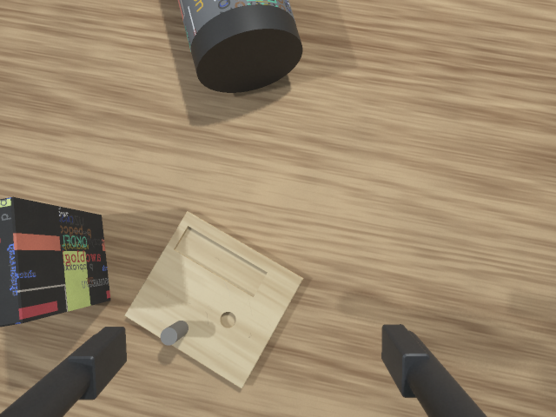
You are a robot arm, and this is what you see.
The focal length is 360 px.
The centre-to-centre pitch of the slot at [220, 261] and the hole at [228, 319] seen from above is 3.9 cm.
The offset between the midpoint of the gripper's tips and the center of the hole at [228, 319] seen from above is 3.0 cm.
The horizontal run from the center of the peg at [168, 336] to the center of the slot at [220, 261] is 5.1 cm.
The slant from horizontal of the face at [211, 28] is 29°.
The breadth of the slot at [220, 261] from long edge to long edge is 1.9 cm.
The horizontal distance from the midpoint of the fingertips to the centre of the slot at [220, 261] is 4.3 cm.
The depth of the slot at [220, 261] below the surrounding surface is 0.4 cm.
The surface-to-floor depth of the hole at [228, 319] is 0.5 cm.
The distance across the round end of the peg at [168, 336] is 1.0 cm.
